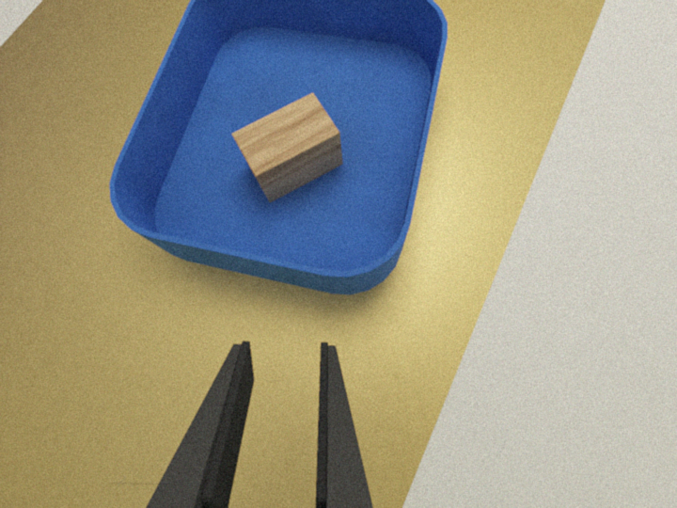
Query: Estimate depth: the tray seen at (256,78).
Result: ~10.8 inches
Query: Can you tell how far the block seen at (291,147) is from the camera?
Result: ~8.5 inches
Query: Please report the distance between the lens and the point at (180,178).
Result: ~10.0 inches
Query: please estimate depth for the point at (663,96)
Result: ~10.0 inches
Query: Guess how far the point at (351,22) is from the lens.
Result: ~10.5 inches
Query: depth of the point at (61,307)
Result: ~9.3 inches
